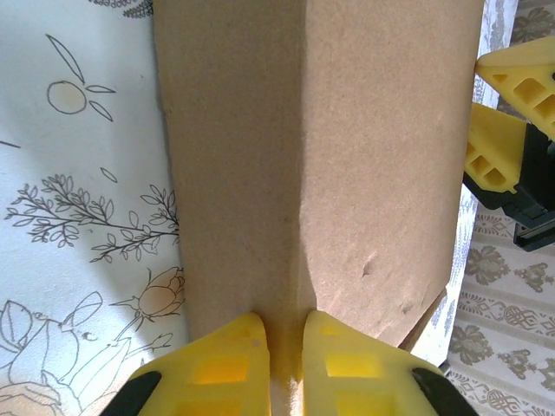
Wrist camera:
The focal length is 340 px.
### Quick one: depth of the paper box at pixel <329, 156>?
8.3 cm

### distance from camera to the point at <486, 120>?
19.9 cm

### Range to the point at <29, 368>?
8.5 cm

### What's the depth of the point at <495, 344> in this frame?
55.6 cm

